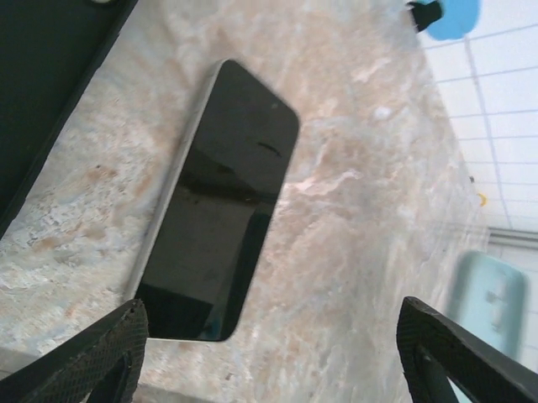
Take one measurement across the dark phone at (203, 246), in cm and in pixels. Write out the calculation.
Real span ≈ 14.3 cm
Endpoints: (174, 338), (257, 80)
Span in the image = √((257 - 174)² + (338 - 80)²) = 271 px
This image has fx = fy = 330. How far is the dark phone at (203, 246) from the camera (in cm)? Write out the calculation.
Depth = focal length · real span / span in the image = 330 · 14.3 / 271 = 17.4 cm
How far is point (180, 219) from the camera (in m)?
0.16
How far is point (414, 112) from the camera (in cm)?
37.6
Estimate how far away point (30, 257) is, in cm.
12.3
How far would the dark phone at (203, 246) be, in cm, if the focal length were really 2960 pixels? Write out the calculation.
Depth = focal length · real span / span in the image = 2960 · 14.3 / 271 = 156.2 cm
